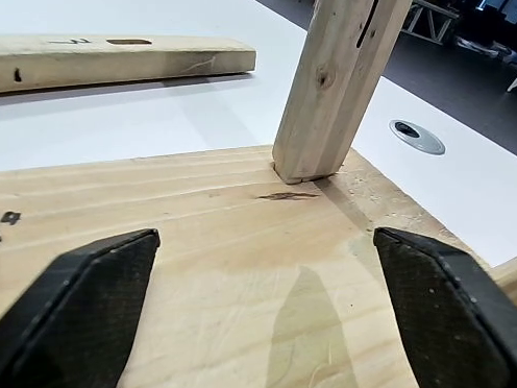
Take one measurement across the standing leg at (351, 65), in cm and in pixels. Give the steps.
Actual size ≈ 3.7 cm
Endpoints: (304, 47), (379, 77)
Size in the image = sqrt((379 - 304)^2 + (77 - 47)^2) = 81 px
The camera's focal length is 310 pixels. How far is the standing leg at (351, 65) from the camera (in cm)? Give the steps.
Depth = focal length * actual size / size in the image = 310 * 3.7 / 81 = 14.2 cm
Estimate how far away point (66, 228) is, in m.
0.112
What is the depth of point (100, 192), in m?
0.128
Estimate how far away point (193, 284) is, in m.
0.111
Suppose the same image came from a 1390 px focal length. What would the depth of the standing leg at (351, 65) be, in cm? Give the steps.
Depth = focal length * actual size / size in the image = 1390 * 3.7 / 81 = 63.5 cm
